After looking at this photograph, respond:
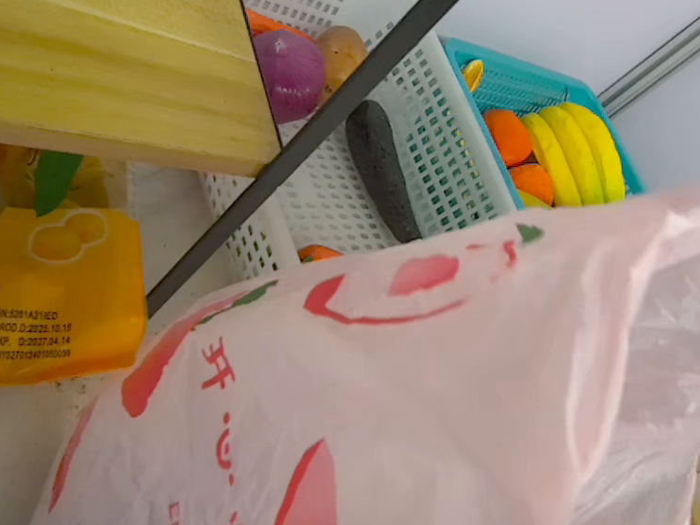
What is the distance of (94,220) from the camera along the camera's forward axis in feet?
1.031

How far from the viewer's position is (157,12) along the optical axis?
0.264m

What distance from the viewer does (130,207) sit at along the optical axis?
0.338 meters

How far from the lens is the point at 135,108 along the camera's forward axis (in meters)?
0.236

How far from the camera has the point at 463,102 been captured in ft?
1.842

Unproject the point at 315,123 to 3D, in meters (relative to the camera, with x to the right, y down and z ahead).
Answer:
(-0.012, -0.050, 0.243)

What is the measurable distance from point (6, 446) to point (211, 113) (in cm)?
19.0

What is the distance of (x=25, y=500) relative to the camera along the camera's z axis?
1.060 ft

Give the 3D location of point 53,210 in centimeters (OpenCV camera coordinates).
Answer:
(-13.7, -2.3, 31.4)

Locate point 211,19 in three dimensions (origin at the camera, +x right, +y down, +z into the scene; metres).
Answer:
(-0.059, -0.100, 0.283)

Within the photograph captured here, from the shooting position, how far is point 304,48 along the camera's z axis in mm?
503

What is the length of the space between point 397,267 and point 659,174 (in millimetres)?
821

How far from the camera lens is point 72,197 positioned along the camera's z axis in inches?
12.55

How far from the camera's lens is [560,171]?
0.705m

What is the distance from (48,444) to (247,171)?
0.179 metres
